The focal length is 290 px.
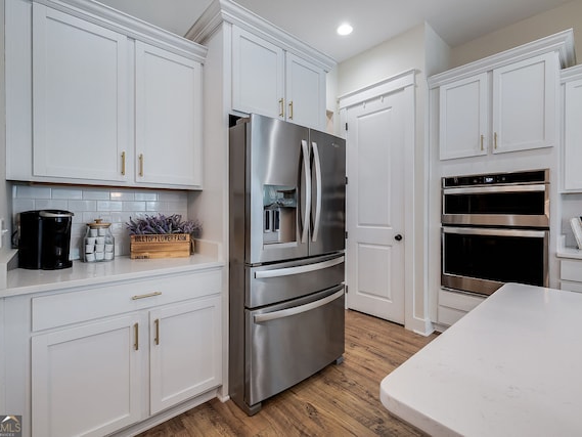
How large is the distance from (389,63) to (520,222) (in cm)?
202

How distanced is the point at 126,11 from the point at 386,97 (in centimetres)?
255

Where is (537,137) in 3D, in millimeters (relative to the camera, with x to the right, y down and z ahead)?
(1979, -650, 2402)

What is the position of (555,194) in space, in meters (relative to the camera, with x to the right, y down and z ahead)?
(2.07, -0.18, 2.34)

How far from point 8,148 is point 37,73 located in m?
0.43

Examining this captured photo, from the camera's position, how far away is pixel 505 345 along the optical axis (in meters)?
0.73

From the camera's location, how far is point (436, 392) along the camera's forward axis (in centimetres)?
54

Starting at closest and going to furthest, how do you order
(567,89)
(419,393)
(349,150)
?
(419,393), (567,89), (349,150)

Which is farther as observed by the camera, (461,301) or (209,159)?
(461,301)

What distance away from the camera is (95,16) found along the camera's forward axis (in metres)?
1.67

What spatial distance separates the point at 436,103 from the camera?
2944mm

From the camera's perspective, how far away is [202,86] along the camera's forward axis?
2102mm

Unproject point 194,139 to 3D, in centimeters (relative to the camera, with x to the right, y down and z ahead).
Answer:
(-69, -56, 208)

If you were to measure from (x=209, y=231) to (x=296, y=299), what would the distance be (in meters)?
0.76

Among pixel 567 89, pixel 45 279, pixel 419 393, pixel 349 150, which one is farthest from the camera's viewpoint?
pixel 349 150

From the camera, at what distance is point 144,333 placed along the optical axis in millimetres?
1572

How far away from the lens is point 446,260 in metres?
2.85

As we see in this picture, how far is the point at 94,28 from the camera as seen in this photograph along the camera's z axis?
5.52 ft

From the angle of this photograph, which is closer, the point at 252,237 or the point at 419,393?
the point at 419,393

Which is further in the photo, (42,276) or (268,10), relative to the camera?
(268,10)

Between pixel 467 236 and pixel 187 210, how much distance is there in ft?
8.24

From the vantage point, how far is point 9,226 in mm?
1596

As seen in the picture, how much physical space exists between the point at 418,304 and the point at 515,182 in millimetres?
1383
